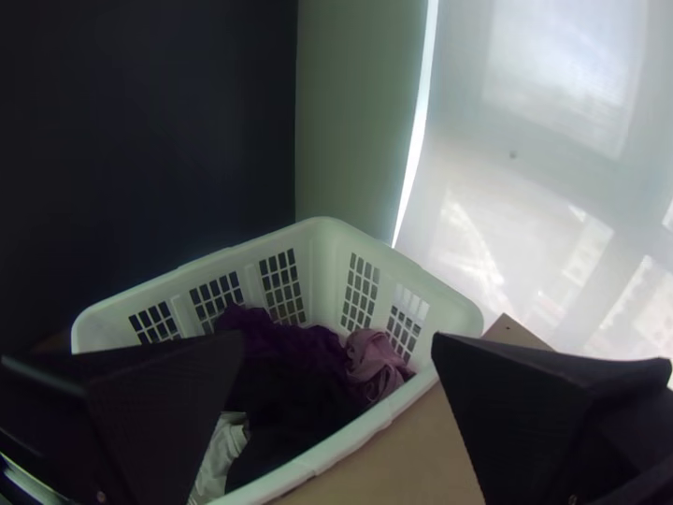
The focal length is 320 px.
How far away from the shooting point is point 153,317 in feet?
1.677

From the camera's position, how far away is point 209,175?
103.5 centimetres

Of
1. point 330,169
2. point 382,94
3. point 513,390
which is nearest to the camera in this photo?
point 513,390

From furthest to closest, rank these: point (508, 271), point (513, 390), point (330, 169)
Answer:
point (330, 169) > point (508, 271) > point (513, 390)

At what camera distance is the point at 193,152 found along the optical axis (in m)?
0.956

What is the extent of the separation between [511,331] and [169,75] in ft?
3.499

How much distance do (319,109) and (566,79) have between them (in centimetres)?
78.4

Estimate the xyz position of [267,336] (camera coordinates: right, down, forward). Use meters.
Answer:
(-0.138, 0.168, 0.624)

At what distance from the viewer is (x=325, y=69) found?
2.983ft

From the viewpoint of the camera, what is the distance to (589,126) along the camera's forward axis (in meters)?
0.409

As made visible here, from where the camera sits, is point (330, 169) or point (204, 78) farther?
point (330, 169)

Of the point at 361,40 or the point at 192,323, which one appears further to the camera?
the point at 361,40

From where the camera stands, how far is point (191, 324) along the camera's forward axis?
0.561 meters

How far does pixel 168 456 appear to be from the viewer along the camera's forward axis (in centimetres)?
5.8

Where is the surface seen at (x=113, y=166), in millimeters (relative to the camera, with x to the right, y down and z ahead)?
(-682, -266, 792)

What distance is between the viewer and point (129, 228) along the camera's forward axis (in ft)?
3.016

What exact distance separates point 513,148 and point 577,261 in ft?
0.866

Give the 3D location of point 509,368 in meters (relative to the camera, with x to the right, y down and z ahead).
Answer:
(0.041, 0.027, 0.064)

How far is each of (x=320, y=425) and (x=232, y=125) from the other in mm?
944

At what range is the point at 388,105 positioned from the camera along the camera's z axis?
778mm

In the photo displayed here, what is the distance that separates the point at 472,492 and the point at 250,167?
1.136 meters

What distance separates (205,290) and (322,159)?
691mm

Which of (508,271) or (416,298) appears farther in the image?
(508,271)
